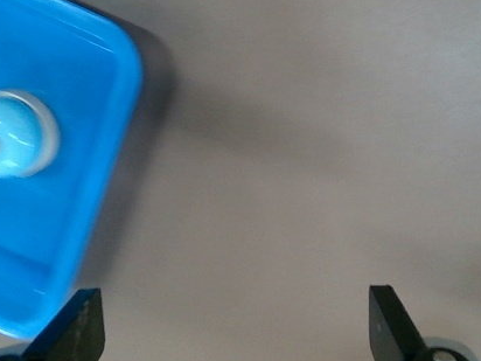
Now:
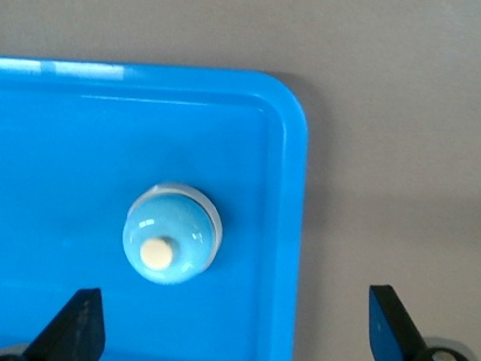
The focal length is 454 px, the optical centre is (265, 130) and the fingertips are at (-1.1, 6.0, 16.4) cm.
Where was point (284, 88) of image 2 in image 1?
[132, 47]
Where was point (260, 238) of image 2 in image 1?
[83, 165]
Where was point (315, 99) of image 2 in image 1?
[163, 61]
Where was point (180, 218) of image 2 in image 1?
[12, 122]
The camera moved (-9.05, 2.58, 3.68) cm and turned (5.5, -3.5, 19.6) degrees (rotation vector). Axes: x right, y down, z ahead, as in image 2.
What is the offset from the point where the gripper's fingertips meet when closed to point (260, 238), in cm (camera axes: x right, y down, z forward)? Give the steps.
In image 1: (83, 165)
Lens distortion: small
With the camera's turn undone = (83, 165) rotated by (-5.5, 3.5, -19.6) degrees = (140, 262)
Disparity in x = 140 − 260 = -120 px
Pixels from centre = 140 − 265 = -125 px
Depth = (focal length × move right − pixels from centre × move ahead) / disparity = (454 × (-9.05) − (-125) × 3.68) / (-120) = (-4108.7 − (-460)) / (-120) = -3648.7 / (-120) = 30.4 cm
Right of the camera = (x − centre x) × depth / focal length = (260 − 265) × 30.4 / 454 = -0.3 cm
Down from the camera = (y − centre y) × depth / focal length = (238 − 130) × 30.4 / 454 = 7.2 cm
From the fingertips = (right, down, depth) − fingertips = (-0.3, 7.2, 30.4) − (-1.1, 6.0, 16.4) = (0.8, 1.2, 14.0) cm
If I closed now, would that point be between the fingertips? no
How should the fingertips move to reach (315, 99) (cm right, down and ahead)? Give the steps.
In image 1: (163, 61)
Lens distortion: small
With the camera's turn undone = (163, 61) rotated by (-5.5, 3.5, -19.6) degrees = (182, 138)
Disparity in x = 182 − 315 = -133 px
Pixels from centre = 182 − 265 = -83 px
Depth = (focal length × move right − pixels from centre × move ahead) / disparity = (454 × (-9.05) − (-83) × 3.68) / (-133) = (-4108.7 − (-305.44)) / (-133) = -3803.26 / (-133) = 28.6 cm
Right of the camera = (x − centre x) × depth / focal length = (315 − 265) × 28.6 / 454 = 3.1 cm
Down from the camera = (y − centre y) × depth / focal length = (99 − 130) × 28.6 / 454 = -2.0 cm
From the fingertips = (right, down, depth) − fingertips = (3.1, -2.0, 28.6) − (-1.1, 6.0, 16.4) = (4.2, -8.0, 12.2) cm
If I closed now, would that point be between the fingertips? no
